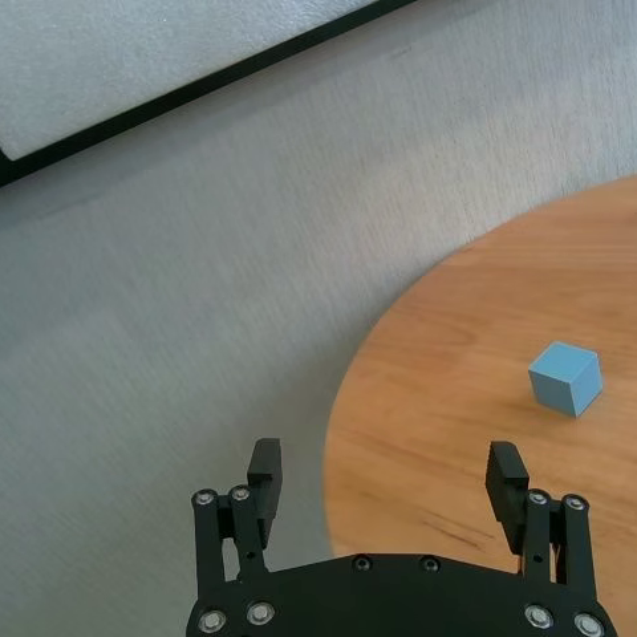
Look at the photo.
The width of the blue cube located at (566,378) is 4.6 cm.
